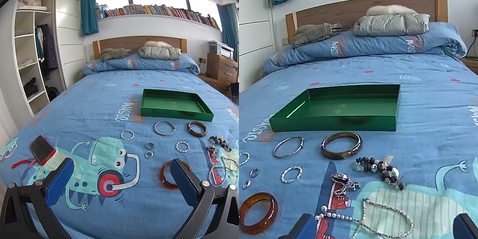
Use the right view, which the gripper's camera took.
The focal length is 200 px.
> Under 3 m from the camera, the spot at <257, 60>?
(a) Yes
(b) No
(a) Yes
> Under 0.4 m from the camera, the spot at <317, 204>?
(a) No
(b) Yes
(b) Yes
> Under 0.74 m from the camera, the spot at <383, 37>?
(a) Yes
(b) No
(b) No
